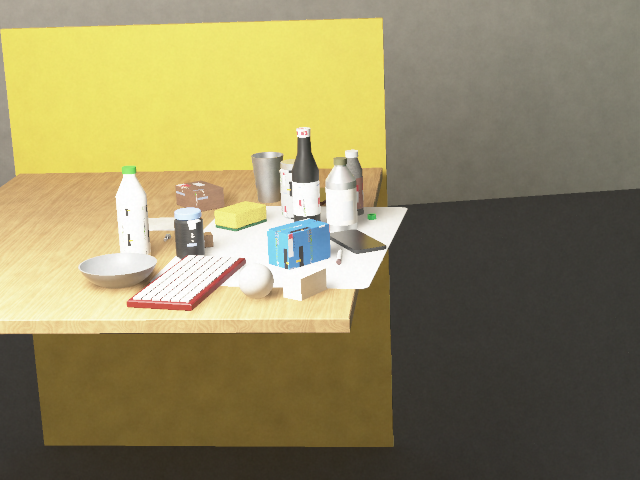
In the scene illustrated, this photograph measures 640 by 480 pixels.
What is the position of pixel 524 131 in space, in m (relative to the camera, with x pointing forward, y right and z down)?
(6.356, 1.021, -0.542)

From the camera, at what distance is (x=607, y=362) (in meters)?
4.23

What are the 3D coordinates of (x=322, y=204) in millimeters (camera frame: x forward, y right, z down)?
(3069, 6, -86)

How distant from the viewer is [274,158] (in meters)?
3.07

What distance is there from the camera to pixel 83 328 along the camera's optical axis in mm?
2327

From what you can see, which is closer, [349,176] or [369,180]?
[349,176]

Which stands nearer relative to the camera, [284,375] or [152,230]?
[152,230]

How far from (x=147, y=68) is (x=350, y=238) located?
984 mm

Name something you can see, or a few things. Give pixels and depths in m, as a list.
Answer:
- phone (356, 241): 2.717 m
- bowl (117, 266): 2.574 m

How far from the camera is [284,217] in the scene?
2968mm

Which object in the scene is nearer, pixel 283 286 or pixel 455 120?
pixel 283 286

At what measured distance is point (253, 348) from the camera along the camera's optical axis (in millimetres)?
3626

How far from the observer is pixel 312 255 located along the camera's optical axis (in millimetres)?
2598

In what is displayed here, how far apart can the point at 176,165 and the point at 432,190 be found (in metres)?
3.03

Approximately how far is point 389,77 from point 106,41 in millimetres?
2931

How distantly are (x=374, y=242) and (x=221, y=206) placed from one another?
1.725 feet

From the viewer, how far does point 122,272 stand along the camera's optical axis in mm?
2566

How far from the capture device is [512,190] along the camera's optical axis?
21.098ft
